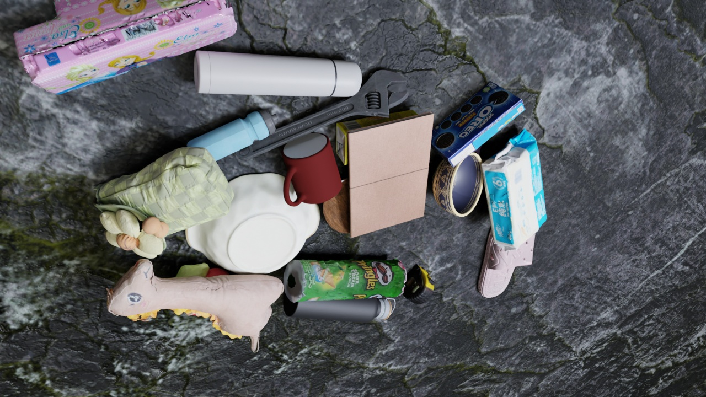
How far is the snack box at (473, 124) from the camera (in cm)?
83.2
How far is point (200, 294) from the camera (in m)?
0.731
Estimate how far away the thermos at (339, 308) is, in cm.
95.3
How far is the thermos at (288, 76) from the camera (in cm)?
68.2
